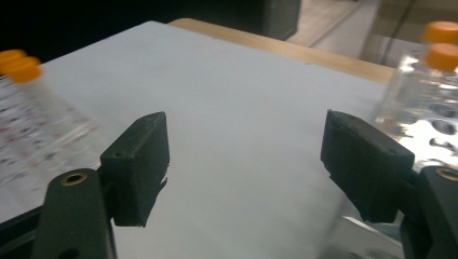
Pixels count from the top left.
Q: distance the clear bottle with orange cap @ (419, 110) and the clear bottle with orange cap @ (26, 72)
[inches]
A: 11.4
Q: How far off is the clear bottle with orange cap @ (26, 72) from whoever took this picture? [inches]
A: 6.6
